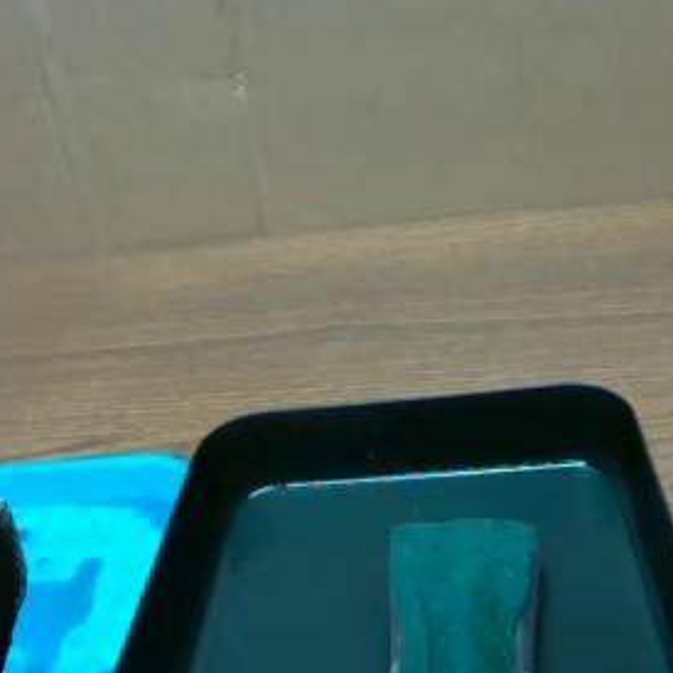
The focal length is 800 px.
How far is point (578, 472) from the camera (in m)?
0.350
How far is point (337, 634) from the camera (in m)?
0.292
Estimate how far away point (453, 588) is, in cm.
27.6
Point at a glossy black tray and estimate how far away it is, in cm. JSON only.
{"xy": [266, 598], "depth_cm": 31.1}
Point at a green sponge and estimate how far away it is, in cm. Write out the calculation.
Position in the image: (462, 563)
Endpoints: (391, 605), (534, 609)
Span in the image = sqrt((534 - 391)^2 + (609 - 605)^2) = 143 px
Physical span ≈ 4.9 cm
Depth = focal length * physical span / span in the image = 800 * 4.9 / 143 = 27.4 cm
